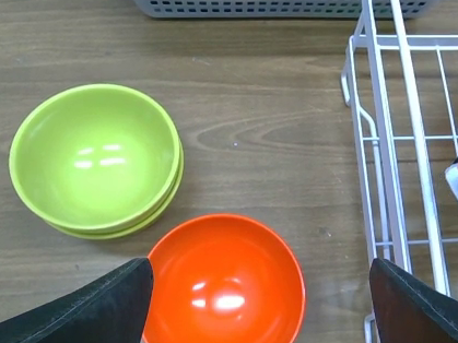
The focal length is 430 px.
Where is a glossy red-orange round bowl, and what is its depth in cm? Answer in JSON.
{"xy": [225, 317], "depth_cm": 31.0}
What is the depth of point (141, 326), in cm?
14.1
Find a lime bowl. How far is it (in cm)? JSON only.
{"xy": [94, 158], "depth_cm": 32.1}
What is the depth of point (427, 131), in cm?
39.3
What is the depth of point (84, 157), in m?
0.32
